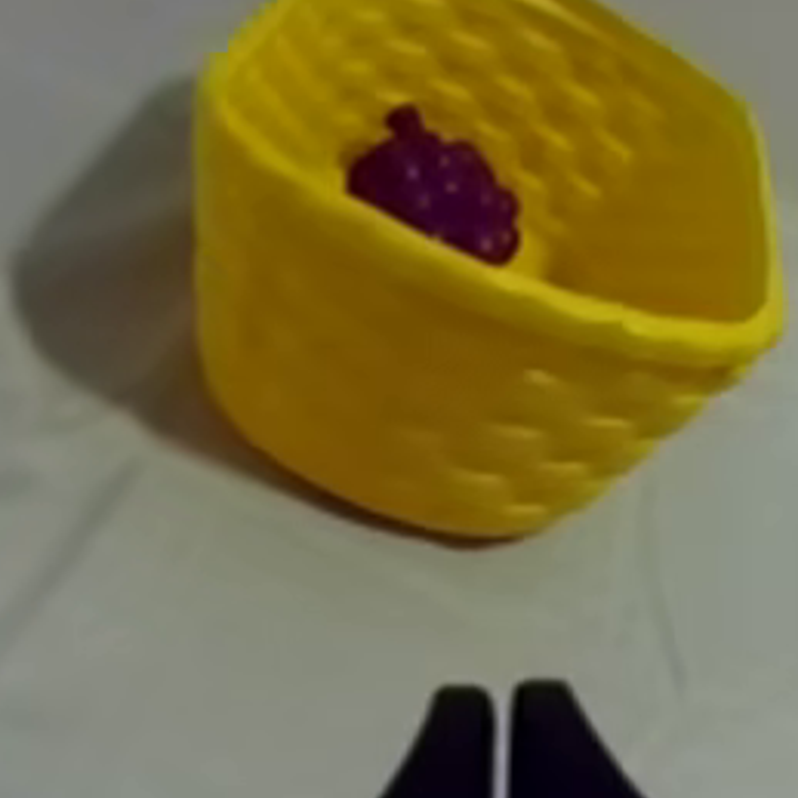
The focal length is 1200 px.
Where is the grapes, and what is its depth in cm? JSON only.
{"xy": [429, 177], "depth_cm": 44.4}
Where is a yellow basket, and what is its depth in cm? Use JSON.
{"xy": [457, 411], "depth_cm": 34.0}
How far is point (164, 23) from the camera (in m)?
0.572
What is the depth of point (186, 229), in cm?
46.0
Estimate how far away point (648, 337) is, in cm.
31.9
